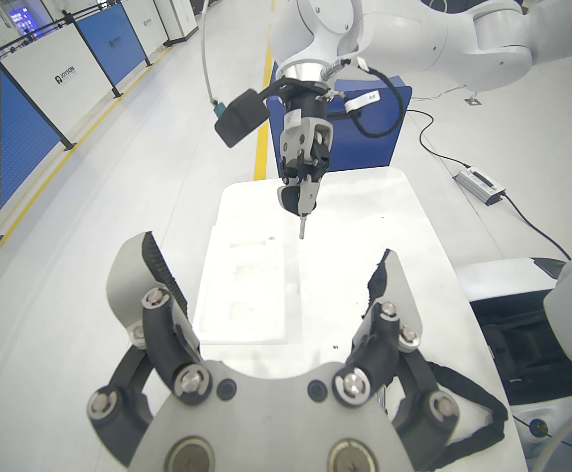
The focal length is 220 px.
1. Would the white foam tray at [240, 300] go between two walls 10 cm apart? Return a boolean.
false
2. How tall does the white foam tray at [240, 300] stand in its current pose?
It stands 4.0 cm high.
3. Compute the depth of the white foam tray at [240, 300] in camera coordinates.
Its depth is about 47.7 cm.
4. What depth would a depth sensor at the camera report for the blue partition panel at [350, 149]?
71.0 cm, roughly.
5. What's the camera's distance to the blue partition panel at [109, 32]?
309.7 cm or so.
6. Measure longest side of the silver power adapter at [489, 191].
About 28.3 cm.
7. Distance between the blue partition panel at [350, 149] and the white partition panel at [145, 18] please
Roughly 597.9 cm in a straight line.
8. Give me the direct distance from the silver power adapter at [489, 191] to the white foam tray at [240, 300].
Somewhere around 163.2 cm.
